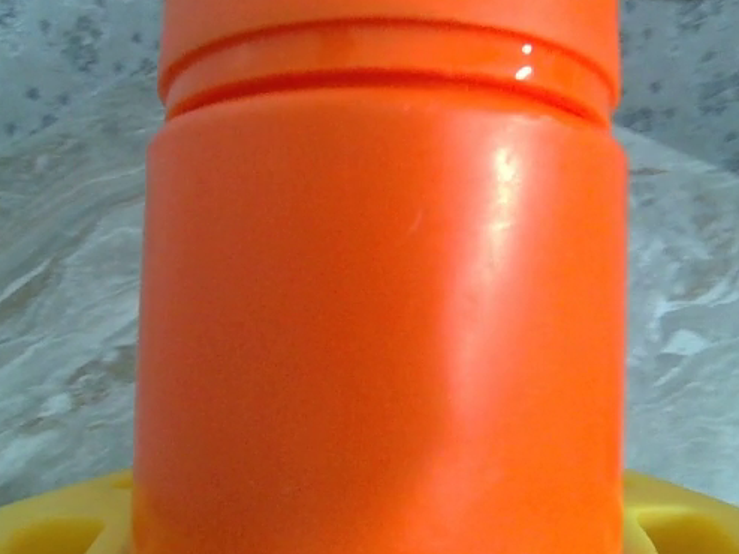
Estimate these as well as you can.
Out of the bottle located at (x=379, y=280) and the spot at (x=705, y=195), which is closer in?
Of the bottle located at (x=379, y=280) and the spot at (x=705, y=195), the shallower in depth is the bottle located at (x=379, y=280).
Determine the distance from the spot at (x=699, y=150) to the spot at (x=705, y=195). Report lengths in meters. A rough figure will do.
The distance of the spot at (x=699, y=150) from the spot at (x=705, y=195) is about 0.12 m.
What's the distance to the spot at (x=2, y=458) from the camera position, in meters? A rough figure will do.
The depth of the spot at (x=2, y=458) is 0.30 m.
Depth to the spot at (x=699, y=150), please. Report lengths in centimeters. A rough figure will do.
The camera is separated from the spot at (x=699, y=150) by 62 cm.
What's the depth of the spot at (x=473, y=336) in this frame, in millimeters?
The spot at (x=473, y=336) is at a depth of 51 mm.
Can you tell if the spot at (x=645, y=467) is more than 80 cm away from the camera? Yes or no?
no
